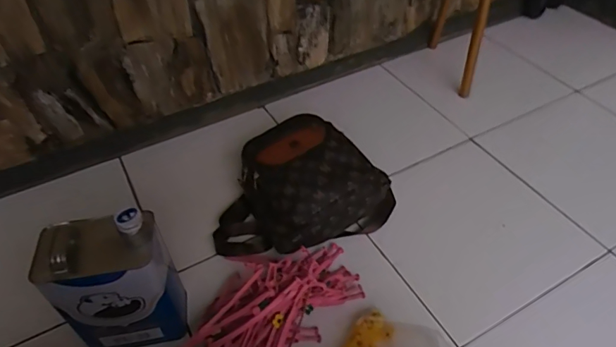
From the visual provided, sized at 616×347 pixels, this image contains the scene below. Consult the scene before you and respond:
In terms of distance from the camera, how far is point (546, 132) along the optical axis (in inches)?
46.77

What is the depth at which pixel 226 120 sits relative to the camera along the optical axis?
1181 mm

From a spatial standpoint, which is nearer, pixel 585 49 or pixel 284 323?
pixel 284 323

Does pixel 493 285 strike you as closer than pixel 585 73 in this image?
Yes

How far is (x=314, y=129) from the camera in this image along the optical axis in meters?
0.943

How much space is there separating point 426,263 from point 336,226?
8.59 inches

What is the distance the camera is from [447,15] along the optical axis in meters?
1.346

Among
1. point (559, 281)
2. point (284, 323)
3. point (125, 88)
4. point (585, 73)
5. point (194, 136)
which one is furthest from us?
point (585, 73)

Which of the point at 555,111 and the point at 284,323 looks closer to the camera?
the point at 284,323

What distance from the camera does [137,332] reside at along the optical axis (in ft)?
2.460

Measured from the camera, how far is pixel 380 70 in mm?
1280

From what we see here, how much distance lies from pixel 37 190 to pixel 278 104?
0.609m

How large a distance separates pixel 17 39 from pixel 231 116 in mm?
493

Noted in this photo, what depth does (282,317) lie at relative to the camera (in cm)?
75.9

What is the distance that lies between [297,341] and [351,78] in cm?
75.8

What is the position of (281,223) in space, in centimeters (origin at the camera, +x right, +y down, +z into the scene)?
(-4.9, 9.4, 84.4)

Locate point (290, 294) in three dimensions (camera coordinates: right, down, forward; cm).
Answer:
(-3.0, 20.2, 75.9)

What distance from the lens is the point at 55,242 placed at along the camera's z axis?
665 millimetres

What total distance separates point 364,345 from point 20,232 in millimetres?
812

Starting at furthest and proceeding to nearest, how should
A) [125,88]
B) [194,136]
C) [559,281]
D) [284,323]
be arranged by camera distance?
[194,136], [125,88], [559,281], [284,323]

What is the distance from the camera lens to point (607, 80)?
1.285 m

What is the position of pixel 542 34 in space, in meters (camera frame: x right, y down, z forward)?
(0.728, -0.430, 1.407)

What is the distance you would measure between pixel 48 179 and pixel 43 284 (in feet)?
1.610
